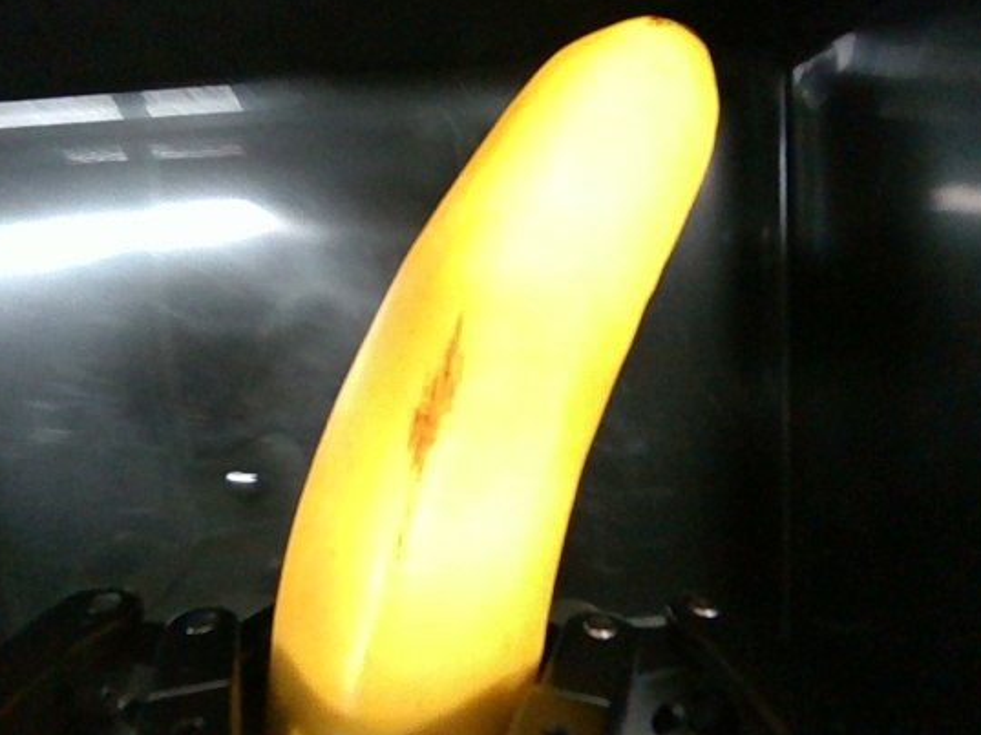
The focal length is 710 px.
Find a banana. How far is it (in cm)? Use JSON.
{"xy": [488, 425], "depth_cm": 10.3}
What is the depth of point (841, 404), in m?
0.17
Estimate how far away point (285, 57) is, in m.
0.17
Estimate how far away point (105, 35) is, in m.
0.15
